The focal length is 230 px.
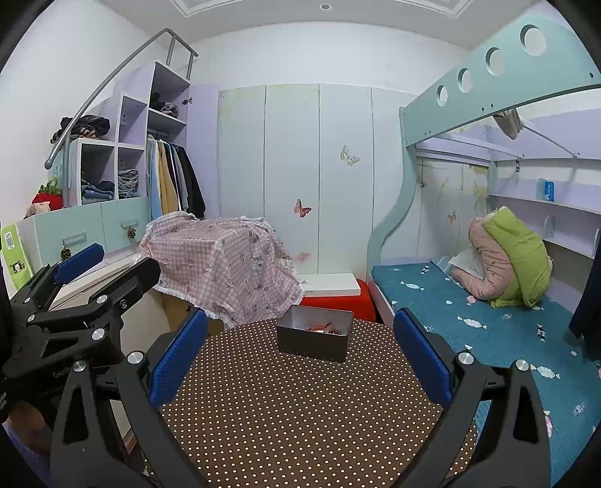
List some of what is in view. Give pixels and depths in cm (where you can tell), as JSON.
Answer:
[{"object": "blue mattress", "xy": [488, 323], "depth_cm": 81.7}, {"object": "pink checked cloth", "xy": [218, 263], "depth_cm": 94.6}, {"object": "jewelry", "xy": [323, 327]}]

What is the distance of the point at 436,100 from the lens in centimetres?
90.8

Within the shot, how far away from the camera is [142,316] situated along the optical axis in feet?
2.98

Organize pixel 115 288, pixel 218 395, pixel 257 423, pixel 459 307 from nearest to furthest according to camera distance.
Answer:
pixel 115 288
pixel 257 423
pixel 218 395
pixel 459 307

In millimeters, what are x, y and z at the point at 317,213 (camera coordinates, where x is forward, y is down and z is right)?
(1667, -224, 123)

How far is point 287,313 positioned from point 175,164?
1.30 metres

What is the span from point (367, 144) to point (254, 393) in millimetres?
1647

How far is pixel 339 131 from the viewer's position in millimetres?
1516

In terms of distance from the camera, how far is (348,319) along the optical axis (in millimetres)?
481

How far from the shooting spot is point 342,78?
4.644 ft

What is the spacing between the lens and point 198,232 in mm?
1125

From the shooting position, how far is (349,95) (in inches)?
56.81

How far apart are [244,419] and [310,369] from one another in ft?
0.54

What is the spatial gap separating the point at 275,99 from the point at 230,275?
131.0cm

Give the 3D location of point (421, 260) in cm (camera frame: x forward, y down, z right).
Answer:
(168.9, 12.9, 98.0)

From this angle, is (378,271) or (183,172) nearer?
(183,172)

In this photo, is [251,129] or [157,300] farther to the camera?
[251,129]

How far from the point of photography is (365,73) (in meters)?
1.39
